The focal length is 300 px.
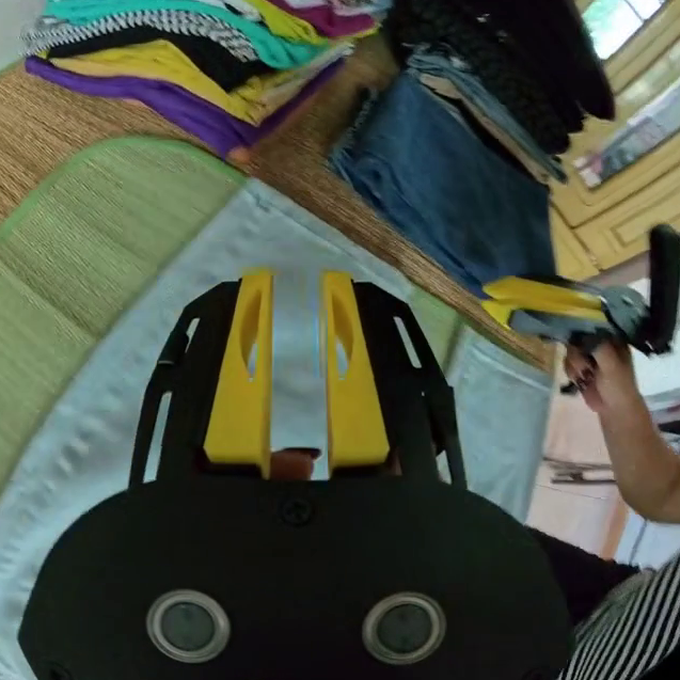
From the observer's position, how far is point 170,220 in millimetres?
202

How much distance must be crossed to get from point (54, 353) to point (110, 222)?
0.11 m

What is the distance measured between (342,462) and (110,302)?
20.3cm

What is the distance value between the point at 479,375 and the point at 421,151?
0.24m

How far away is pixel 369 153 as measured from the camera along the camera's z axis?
0.754 feet

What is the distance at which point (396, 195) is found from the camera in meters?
0.25

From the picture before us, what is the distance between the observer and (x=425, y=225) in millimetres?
265

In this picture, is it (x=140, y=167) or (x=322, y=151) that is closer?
(x=140, y=167)

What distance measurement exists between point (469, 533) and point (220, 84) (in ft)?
0.88

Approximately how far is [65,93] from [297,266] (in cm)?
33.3

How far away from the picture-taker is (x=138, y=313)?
184 millimetres

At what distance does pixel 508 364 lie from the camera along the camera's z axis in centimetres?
33.9

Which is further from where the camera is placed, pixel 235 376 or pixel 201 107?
pixel 201 107

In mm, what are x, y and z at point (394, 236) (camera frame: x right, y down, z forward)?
(58, -105, 297)

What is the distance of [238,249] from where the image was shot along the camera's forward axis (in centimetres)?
22.4

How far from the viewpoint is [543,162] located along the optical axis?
392mm

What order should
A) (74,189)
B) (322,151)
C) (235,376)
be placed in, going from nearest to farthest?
(235,376), (74,189), (322,151)

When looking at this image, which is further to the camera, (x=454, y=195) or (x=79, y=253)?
(x=454, y=195)

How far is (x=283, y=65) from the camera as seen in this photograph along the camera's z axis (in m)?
0.15

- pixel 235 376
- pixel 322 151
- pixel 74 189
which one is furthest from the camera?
pixel 322 151

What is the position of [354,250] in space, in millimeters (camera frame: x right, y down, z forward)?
(15, -82, 271)

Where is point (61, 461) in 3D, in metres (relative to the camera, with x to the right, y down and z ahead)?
(-0.184, 0.095, 0.142)

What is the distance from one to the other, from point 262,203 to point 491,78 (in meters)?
0.42
